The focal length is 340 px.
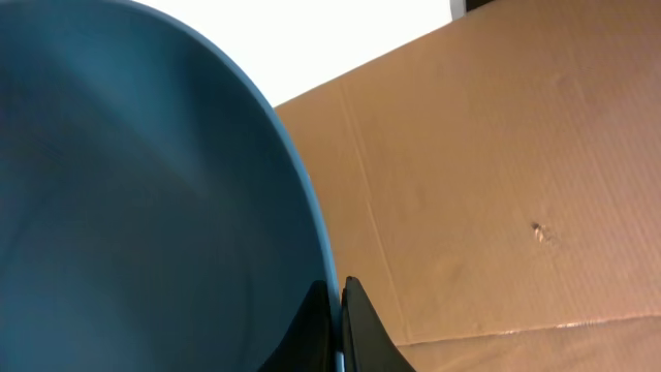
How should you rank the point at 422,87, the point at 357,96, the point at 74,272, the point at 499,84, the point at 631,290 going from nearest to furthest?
the point at 74,272 → the point at 631,290 → the point at 499,84 → the point at 422,87 → the point at 357,96

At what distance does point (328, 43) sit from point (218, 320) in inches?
15.68

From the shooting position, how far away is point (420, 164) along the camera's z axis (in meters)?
0.471

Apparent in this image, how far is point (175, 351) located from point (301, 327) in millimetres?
95

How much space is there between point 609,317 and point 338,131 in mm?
409

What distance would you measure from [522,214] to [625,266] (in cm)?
11.3

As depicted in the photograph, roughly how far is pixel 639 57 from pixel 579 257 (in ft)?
0.782

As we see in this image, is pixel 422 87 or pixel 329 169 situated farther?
pixel 329 169

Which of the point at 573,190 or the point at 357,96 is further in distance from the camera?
the point at 357,96

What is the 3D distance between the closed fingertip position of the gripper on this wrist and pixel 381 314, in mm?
419

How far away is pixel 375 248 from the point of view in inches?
19.23

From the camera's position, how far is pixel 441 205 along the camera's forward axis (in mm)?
454

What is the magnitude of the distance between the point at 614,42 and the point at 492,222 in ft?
0.825

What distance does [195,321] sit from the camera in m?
0.132

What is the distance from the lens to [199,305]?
13.2 cm

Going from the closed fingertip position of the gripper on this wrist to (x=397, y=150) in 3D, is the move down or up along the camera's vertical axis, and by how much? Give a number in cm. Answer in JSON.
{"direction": "up", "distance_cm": 8.4}

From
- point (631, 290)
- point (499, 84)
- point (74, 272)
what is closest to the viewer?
point (74, 272)

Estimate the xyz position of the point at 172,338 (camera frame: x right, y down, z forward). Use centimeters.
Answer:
(-6.2, 6.2, 13.5)

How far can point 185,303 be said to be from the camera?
134 mm

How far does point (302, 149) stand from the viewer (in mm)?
555

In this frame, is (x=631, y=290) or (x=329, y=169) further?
(x=329, y=169)

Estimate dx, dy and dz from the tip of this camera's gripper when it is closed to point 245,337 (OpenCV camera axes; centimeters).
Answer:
(-3.0, 2.1, 2.8)

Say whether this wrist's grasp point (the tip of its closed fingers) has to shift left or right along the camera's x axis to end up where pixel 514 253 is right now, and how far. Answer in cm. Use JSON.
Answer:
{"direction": "right", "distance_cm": 23.3}

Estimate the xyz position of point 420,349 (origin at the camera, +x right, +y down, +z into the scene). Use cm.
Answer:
(12.7, 22.5, 45.3)

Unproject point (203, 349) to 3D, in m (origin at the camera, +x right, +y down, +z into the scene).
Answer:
(-0.048, 0.064, 0.129)

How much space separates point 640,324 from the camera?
36.0 cm

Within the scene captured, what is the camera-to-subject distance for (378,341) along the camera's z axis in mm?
62
